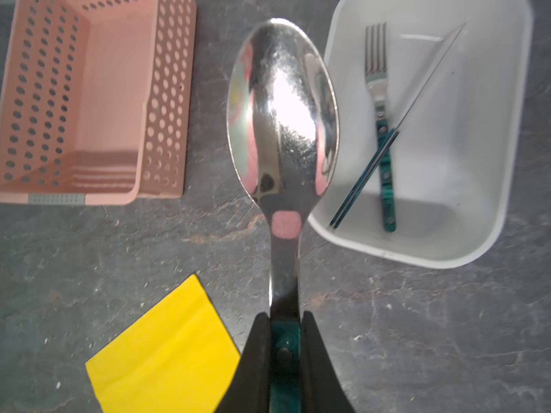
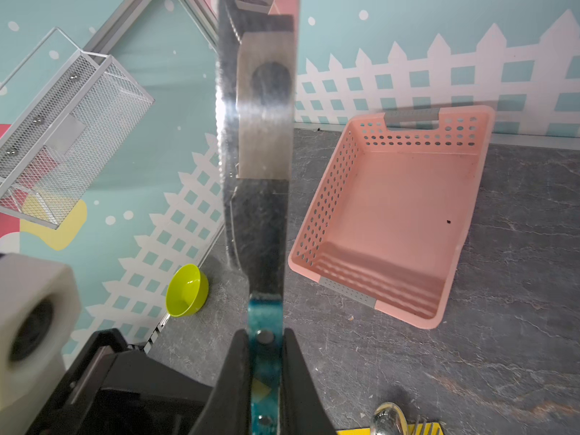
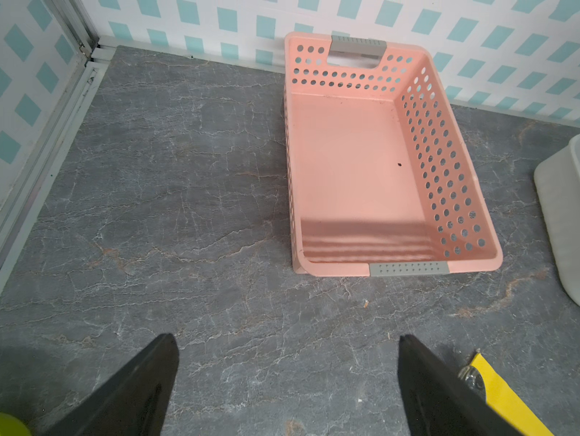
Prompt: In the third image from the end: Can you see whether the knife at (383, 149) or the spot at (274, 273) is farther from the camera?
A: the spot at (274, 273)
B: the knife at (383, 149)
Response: B

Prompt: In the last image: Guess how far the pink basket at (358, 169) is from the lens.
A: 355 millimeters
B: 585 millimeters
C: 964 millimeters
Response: A

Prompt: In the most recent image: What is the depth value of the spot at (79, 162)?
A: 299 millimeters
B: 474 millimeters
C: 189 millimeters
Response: A

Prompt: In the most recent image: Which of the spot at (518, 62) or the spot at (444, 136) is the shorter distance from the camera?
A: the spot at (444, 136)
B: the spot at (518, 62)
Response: A

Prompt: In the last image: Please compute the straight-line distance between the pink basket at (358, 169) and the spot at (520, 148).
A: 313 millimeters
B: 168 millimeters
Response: A

